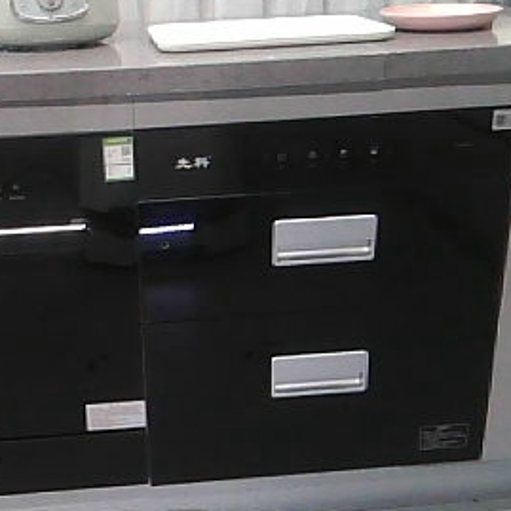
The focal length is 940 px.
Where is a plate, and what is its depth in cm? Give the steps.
Pixel: (432, 16)
Edges: (382, 18), (494, 18)
Span in pixels = 494 − 382 = 112 px
Real span ≈ 17.4 cm
Depth = focal length × real span / span in pixels = 940 × 17.4 / 112 = 146.0 cm
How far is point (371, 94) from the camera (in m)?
1.379
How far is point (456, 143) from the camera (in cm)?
142.4
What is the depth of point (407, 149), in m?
1.422
